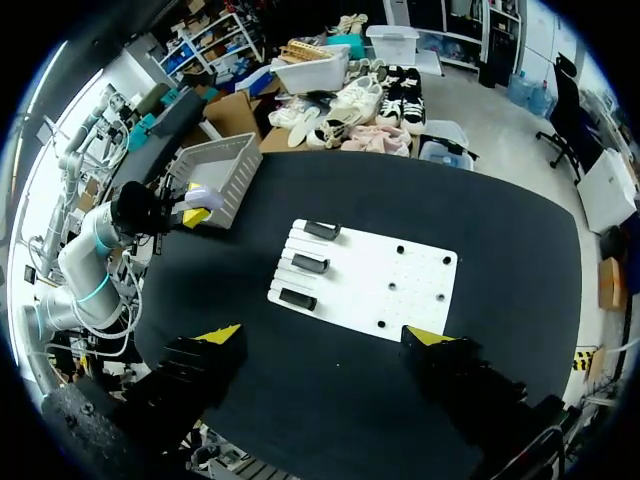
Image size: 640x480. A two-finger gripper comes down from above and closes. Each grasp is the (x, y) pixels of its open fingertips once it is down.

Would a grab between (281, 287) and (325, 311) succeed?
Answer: Yes

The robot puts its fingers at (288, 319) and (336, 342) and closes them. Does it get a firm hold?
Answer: No

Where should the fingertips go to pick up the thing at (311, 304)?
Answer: [[298, 311], [305, 288]]

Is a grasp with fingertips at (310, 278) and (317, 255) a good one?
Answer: Yes

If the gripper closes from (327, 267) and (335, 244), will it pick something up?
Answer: No

